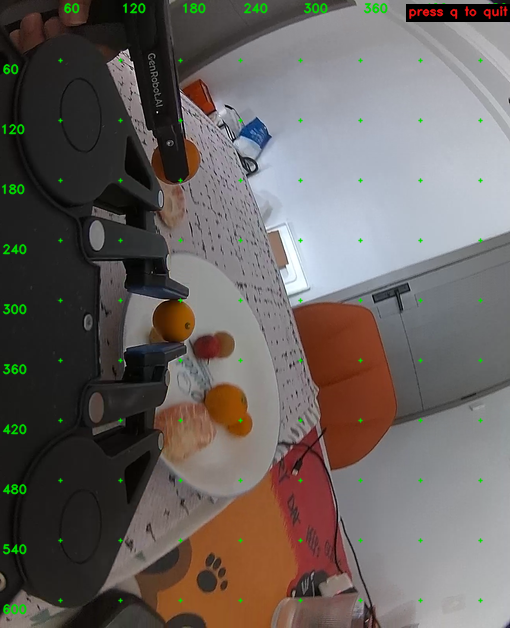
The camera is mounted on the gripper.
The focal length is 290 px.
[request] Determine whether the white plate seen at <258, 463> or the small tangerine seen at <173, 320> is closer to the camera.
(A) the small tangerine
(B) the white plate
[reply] A
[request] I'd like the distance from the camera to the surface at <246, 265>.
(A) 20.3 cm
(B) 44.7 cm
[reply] B
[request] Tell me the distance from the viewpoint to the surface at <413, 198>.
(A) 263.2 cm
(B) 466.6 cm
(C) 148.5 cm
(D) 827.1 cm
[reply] C
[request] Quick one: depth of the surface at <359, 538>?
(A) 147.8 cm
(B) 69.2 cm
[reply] B
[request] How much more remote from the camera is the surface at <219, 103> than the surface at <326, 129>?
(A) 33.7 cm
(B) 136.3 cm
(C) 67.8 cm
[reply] A
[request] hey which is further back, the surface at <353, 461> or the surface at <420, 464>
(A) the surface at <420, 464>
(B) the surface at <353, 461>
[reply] A
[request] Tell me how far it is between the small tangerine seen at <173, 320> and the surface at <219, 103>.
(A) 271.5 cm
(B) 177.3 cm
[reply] A
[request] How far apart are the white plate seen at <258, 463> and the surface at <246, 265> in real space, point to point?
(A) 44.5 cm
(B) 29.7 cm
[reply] B
